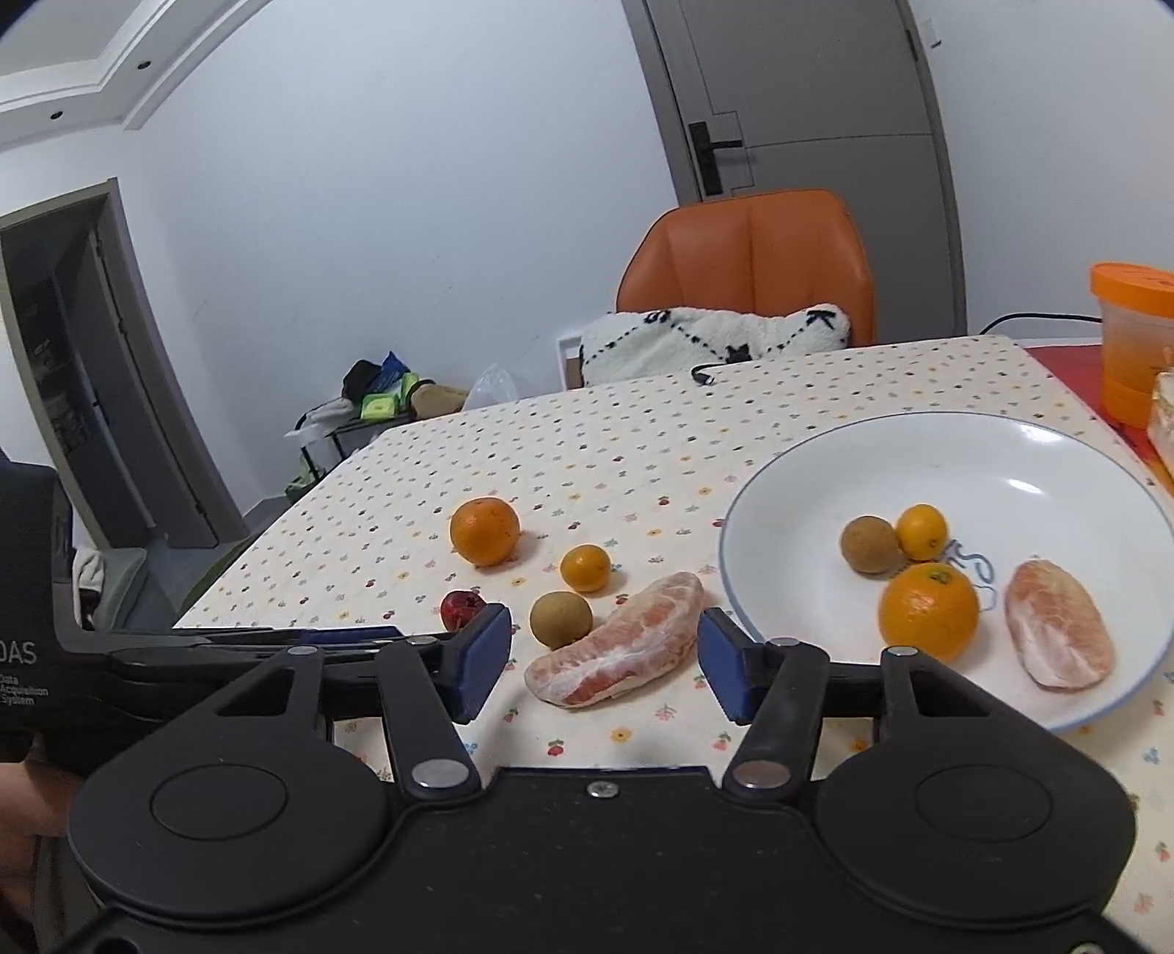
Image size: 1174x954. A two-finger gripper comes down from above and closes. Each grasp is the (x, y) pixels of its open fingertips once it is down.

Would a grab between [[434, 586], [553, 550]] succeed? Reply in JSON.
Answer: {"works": false, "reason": "slips"}

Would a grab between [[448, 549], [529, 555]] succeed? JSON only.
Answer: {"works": true}

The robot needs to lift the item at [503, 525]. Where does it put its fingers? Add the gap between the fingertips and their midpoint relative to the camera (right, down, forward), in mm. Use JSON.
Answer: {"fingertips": [[442, 567], [541, 528]], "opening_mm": 64, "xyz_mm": [-66, 37, 319]}

